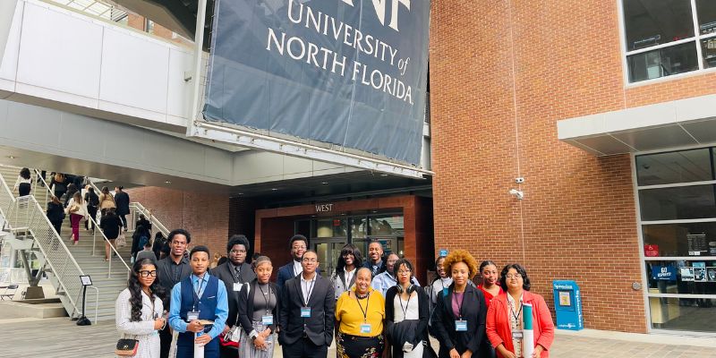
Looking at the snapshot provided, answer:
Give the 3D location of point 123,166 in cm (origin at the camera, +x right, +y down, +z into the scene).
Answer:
(-611, -31, 1268)

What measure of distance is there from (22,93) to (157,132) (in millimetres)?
6974

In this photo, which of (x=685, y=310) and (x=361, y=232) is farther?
(x=361, y=232)

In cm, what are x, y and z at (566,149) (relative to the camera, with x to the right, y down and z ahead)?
(478, -66, 1115)

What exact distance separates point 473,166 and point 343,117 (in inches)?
173

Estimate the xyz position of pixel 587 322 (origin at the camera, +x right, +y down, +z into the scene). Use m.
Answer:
(4.96, 3.11, 10.55)

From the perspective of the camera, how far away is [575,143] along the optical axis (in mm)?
9727

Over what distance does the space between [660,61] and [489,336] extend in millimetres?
8707

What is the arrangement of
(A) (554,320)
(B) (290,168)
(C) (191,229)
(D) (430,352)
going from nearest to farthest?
(D) (430,352)
(A) (554,320)
(B) (290,168)
(C) (191,229)

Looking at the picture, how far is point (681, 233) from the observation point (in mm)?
9938

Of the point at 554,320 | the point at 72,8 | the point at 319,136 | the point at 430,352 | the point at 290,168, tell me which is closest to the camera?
the point at 430,352

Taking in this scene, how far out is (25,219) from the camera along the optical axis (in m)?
14.7

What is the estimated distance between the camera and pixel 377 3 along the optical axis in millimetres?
10461

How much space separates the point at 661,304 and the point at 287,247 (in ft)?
42.4

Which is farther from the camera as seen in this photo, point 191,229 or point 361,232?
point 191,229

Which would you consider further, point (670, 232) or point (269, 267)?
point (670, 232)

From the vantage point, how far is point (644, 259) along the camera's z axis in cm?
1014

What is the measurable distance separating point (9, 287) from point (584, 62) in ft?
73.7

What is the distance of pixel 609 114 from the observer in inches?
349

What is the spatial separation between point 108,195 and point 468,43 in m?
12.1

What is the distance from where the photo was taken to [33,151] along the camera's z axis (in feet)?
35.8

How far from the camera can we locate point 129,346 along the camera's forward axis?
168 inches

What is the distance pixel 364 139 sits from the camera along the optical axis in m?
10.2
